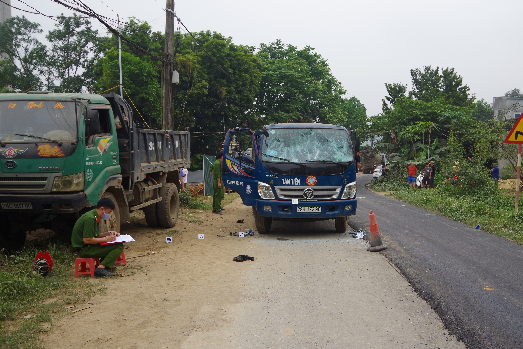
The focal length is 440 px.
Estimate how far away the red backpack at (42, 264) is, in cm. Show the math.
Opposite edges: (49, 252), (37, 272)
Physical size: about 33.7 cm
Size in pixels = sqrt((49 - 37)^2 + (272 - 252)^2) = 23 px
Depth = focal length * physical size / size in pixels = 440 * 33.7 / 23 = 644.7 cm
